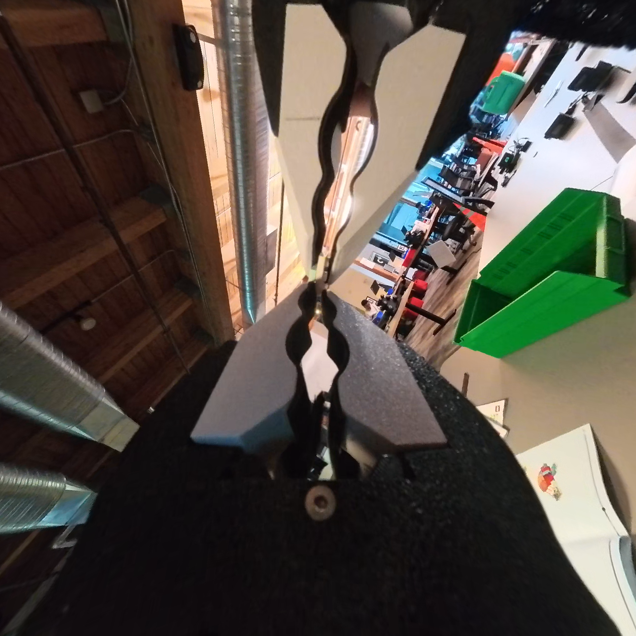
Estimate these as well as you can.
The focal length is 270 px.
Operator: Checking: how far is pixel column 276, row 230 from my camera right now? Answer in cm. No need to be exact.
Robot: I'd say 355 cm.
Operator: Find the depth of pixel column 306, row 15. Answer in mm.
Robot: It's roughly 95 mm from the lens.
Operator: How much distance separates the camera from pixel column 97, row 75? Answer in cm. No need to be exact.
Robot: Approximately 184 cm.
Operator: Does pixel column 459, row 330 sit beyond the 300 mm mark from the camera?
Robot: Yes.
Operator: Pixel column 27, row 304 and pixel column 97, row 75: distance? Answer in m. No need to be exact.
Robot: ~1.79 m
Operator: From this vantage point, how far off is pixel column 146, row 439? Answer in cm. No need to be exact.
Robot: Around 6 cm.
